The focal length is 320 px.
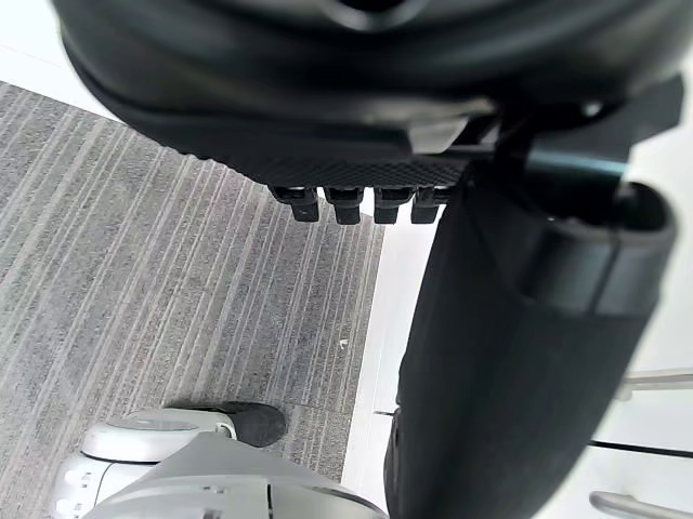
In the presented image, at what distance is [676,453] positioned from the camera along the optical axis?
169 mm

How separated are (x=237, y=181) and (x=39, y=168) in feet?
1.055

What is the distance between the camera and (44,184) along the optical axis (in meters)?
0.552

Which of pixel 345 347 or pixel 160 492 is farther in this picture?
pixel 345 347

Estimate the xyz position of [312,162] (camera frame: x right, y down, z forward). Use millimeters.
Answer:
(-10, -23, 67)

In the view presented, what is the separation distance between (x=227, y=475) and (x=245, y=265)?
1.683ft

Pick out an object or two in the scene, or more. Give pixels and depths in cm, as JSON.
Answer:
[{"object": "floor", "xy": [164, 271], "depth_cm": 57.9}]

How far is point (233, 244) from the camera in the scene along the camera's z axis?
0.635 metres

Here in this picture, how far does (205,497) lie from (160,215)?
1.951 feet

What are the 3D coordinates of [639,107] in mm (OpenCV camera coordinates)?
(42, -25, 49)

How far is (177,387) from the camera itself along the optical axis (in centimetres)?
53.7

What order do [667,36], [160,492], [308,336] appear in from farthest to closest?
[308,336] → [160,492] → [667,36]

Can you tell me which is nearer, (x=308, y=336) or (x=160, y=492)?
(x=160, y=492)

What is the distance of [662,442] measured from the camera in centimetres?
17.6

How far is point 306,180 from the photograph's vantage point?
0.262ft

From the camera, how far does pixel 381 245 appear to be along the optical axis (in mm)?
757

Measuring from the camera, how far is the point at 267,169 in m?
0.072

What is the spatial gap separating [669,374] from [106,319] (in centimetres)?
68.2
